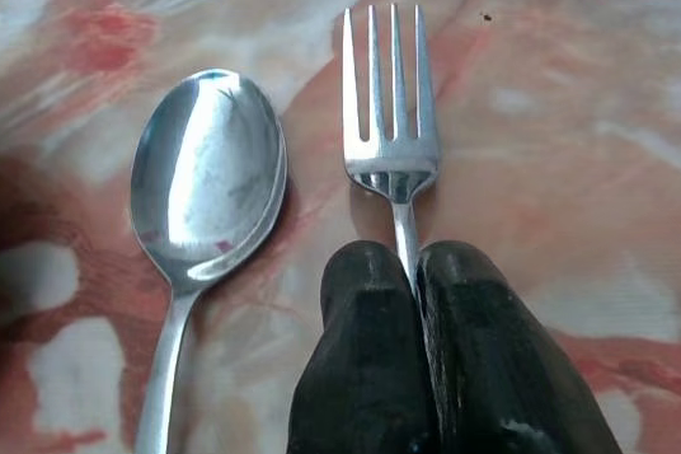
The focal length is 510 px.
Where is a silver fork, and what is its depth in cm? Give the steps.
Position in the image: (398, 167)
Edges: (343, 148), (438, 148)
Span in the image = 438 - 343 = 95 px
Real span: about 2.5 cm
Depth = focal length * real span / span in the image = 510 * 2.5 / 95 = 13.4 cm
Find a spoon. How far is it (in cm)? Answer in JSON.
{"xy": [209, 177], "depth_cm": 11.4}
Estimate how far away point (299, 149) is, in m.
0.136
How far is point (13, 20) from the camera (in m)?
0.192
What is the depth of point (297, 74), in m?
0.154
